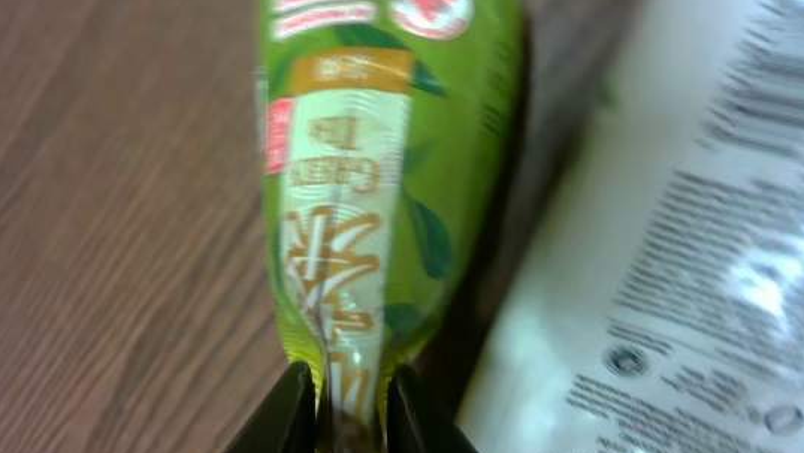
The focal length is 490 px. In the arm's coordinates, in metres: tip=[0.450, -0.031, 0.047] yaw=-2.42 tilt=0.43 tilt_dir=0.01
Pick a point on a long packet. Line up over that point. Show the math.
Long packet: pixel (390, 45)
Going straight down, the gripper lands at: (350, 391)
Offset right in the picture: about 0.003 m
Offset up in the picture: about 0.068 m
Picture right, in the arm's axes = (cos(yaw), sin(yaw)) = (cos(-2.42), sin(-2.42)) = (-0.751, -0.661)
Picture up, in the arm's axes = (-sin(yaw), cos(yaw)) = (0.661, -0.751)
Move = offset right * picture right + offset up * picture up = 0.003 * (-0.751, -0.661) + 0.068 * (0.661, -0.751) = (0.043, -0.053) m
New position = tip + move = (0.450, -0.031) + (0.043, -0.053) = (0.493, -0.084) m
Length of the move = sqrt(0.043^2 + (-0.053)^2) = 0.068 m
Lined up before the move (within 0.02 m)? 0.068 >= 0.02, so no
